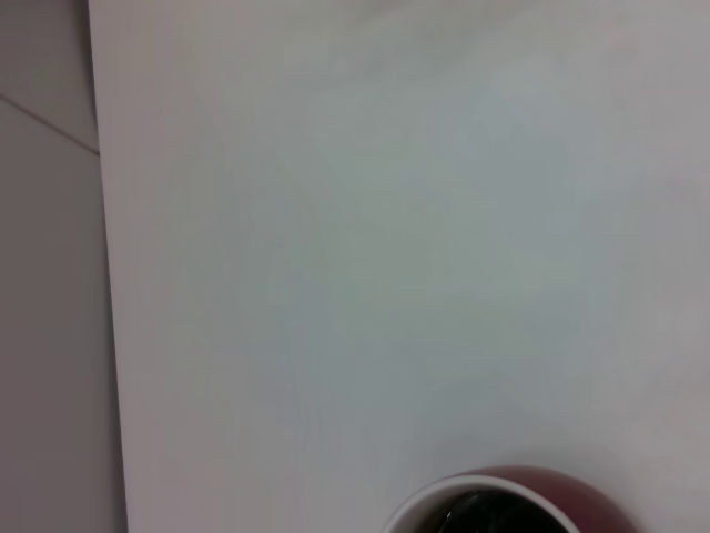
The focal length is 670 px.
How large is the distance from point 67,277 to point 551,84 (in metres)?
0.329

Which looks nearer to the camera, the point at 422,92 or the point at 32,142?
the point at 422,92

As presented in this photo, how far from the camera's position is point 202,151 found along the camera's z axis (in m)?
0.472

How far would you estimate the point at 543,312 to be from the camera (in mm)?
314

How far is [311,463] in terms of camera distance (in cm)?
35.2

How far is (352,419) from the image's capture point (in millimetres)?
347

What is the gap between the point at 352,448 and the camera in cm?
34.2

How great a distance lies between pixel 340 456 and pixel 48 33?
0.430 m

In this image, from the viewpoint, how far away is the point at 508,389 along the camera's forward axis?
1.020 ft

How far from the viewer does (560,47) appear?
35.3cm

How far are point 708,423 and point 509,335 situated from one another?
88 millimetres

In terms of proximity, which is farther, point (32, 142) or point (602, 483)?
point (32, 142)

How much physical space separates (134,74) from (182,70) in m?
0.054

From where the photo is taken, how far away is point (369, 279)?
0.368 meters

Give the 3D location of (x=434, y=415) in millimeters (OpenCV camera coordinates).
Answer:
(42, 70, 325)

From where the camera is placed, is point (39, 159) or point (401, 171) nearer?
point (401, 171)

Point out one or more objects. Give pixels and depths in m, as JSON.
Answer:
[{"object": "red cup", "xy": [504, 505], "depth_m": 0.273}]

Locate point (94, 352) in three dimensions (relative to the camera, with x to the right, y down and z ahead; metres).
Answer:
(-0.168, 0.055, 0.451)
